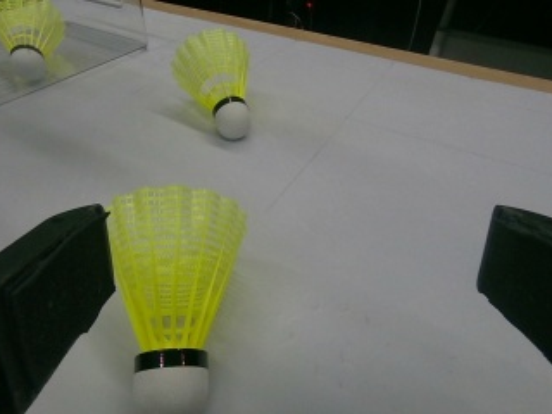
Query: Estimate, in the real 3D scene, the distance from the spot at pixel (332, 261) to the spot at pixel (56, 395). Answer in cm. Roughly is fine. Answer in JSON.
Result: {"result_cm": 13}
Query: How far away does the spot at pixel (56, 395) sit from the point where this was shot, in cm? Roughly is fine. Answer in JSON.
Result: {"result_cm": 14}
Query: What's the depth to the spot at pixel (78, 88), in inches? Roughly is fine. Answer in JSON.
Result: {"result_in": 13}
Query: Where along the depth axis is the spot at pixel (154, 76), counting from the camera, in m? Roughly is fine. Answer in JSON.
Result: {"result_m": 0.35}
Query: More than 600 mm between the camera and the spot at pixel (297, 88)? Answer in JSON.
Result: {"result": false}
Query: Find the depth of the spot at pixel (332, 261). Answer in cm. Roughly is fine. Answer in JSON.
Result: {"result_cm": 20}
